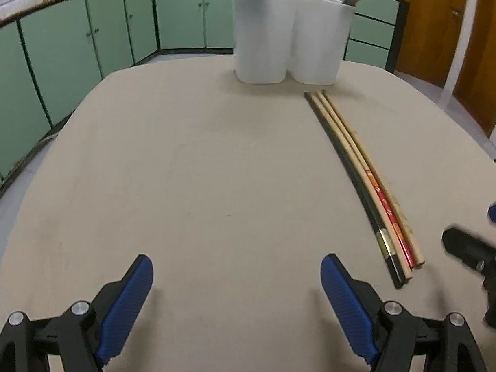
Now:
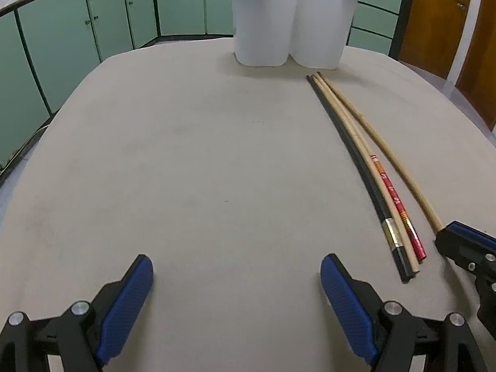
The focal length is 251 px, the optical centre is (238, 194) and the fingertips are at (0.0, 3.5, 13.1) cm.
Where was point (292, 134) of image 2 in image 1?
[292, 149]
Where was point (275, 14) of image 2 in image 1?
[273, 32]
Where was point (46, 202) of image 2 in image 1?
[50, 213]
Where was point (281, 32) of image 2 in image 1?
[279, 50]
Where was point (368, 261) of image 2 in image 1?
[363, 268]
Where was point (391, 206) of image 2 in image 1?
[384, 217]
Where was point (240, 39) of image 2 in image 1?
[240, 58]
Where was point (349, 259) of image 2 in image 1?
[346, 262]
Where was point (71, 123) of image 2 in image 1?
[75, 139]
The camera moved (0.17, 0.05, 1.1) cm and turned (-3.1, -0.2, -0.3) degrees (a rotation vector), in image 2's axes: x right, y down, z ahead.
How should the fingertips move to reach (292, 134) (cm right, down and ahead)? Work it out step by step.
Same point in image 1: (292, 149)
Lens distortion: small
With the camera's turn undone = (292, 149) rotated by (3.1, 0.2, 0.3) degrees = (294, 135)
Parallax in x = 294 - 292 = 2 px, too small to triangulate
Depth by eye ≈ 19.5 cm
Right of the camera ≈ 4.4 cm
Down from the camera ≈ -4.8 cm
From the fingertips = (right, down, depth) - fingertips = (4.4, -4.8, 19.5) - (0.0, 3.5, 13.1) = (4.4, -8.3, 6.4) cm
Between the fingers? no
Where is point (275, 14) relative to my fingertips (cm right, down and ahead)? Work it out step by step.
Same point in image 1: (273, 32)
Lens distortion: too large to triangulate
Depth by eye ≈ 22.1 cm
Right of the camera ≈ 4.1 cm
Down from the camera ≈ -19.8 cm
From the fingertips = (right, down, depth) - fingertips = (4.1, -19.8, 22.1) - (0.0, 3.5, 13.1) = (4.1, -23.3, 9.0) cm
Between the fingers? no
